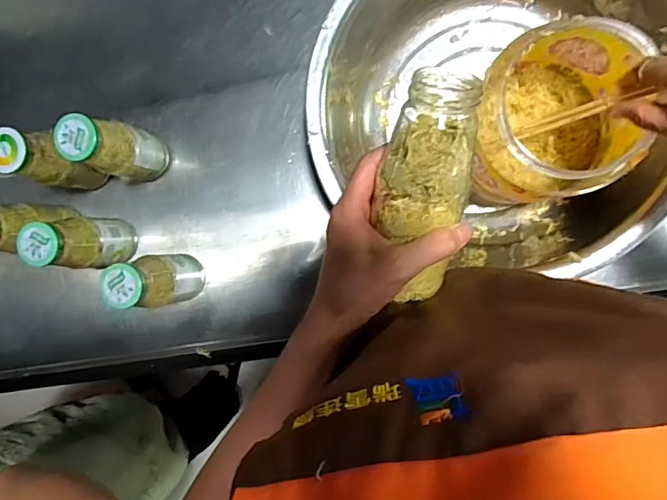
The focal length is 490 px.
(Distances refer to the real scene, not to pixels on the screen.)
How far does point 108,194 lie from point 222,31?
0.914 ft

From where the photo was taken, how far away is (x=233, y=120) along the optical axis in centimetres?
65.9

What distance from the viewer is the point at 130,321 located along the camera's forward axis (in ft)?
2.293

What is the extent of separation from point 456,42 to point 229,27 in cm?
29.2

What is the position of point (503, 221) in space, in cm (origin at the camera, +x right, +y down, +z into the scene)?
(21.2, -3.6, 63.0)

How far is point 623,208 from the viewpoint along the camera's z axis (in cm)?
55.2

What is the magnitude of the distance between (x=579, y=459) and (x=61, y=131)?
21.44 inches

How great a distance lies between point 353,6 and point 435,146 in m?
0.299

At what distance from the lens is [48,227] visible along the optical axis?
1.739 feet

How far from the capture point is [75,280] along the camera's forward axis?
68.4 cm

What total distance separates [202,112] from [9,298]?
0.401m

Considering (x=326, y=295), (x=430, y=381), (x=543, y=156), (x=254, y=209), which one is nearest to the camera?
(x=430, y=381)

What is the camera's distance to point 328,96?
0.543 m

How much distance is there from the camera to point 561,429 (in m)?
0.185

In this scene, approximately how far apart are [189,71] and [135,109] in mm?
89

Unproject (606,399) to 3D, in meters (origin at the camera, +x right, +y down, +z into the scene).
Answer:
(0.102, 0.056, 0.188)

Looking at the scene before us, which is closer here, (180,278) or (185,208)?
(180,278)

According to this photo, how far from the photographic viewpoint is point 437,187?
32.0 centimetres

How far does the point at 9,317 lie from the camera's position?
0.709m

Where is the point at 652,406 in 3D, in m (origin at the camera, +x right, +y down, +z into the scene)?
(0.114, 0.056, 0.181)

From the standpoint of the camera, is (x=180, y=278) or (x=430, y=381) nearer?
(x=430, y=381)

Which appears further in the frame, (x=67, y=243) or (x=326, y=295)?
(x=67, y=243)

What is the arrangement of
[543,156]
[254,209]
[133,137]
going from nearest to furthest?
[543,156], [133,137], [254,209]
